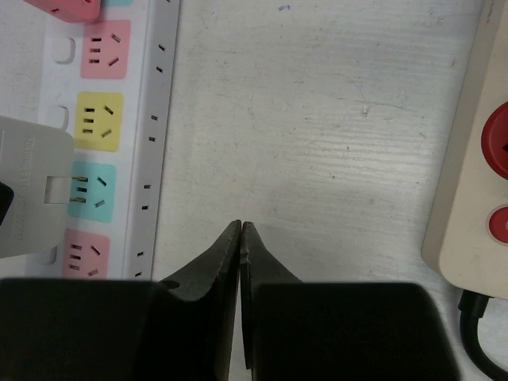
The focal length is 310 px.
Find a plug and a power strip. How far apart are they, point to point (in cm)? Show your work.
Plug: at (36, 151), depth ≈ 15.5 cm
Power strip: at (108, 67), depth ≈ 18.1 cm
Gap in the image plane ≈ 5.8 cm
Depth gap = 18.1 − 15.5 = 2.6 cm
Distance = √(gap in the image plane² + depth gap²) = √(5.8² + 2.6²) = 6.4 cm
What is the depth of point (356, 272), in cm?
17.1
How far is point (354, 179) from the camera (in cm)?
17.0
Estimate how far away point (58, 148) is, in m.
0.17
